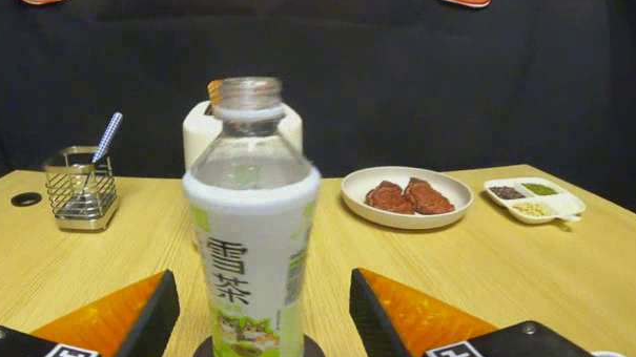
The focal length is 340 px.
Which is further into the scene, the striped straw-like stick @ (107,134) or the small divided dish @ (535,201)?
The small divided dish
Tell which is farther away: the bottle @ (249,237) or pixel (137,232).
Pixel (137,232)
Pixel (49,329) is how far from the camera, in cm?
8.1 cm
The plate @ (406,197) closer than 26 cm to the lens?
No
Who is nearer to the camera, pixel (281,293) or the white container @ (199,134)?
Pixel (281,293)
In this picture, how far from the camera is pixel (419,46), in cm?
58.2 cm
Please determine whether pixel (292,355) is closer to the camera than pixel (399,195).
Yes
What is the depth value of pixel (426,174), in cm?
55.8 cm
